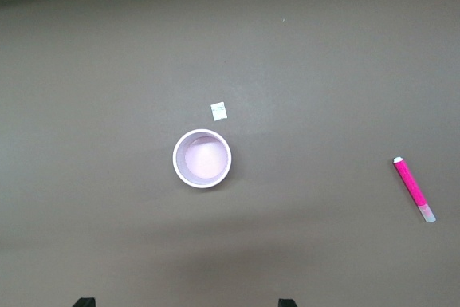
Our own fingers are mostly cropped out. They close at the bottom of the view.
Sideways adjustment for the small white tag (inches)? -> right by 1.2
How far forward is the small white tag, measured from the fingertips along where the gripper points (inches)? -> 16.2
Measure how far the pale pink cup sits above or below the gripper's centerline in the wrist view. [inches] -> up by 3.2
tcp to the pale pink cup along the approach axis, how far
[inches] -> 16.0
